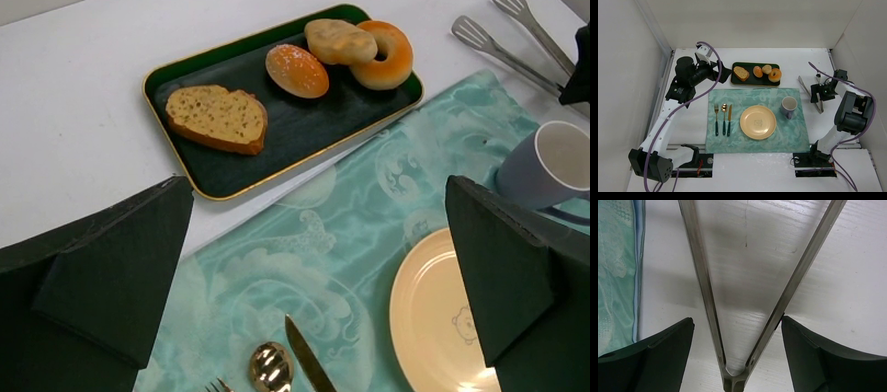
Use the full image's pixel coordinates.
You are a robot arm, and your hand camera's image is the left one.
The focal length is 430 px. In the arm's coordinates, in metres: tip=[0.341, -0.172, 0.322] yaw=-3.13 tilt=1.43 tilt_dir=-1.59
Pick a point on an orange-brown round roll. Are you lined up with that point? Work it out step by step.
Orange-brown round roll: at (297, 70)
Going straight down, the gripper lands at: (265, 316)
Offset right in the image ≈ 0.016 m
Offset up in the image ≈ 0.260 m
Image right, in the arm's axes = (cos(yaw), sin(yaw)) = (cos(-3.13), sin(-3.13)) = (-1.000, -0.012)
Image up, in the arm's axes = (-sin(yaw), cos(yaw)) = (0.012, -1.000)
Move = offset right · image right + offset up · image up = 0.016 · (-1.000, -0.012) + 0.260 · (0.012, -1.000) = (-0.013, -0.260) m
Target = tip + move = (0.341, -0.172) + (-0.013, -0.260) = (0.328, -0.432) m
Length of the move = √((-0.013)² + (-0.260)²) = 0.260 m
Lined up (within 0.02 m)? 0.260 ≥ 0.02, so no
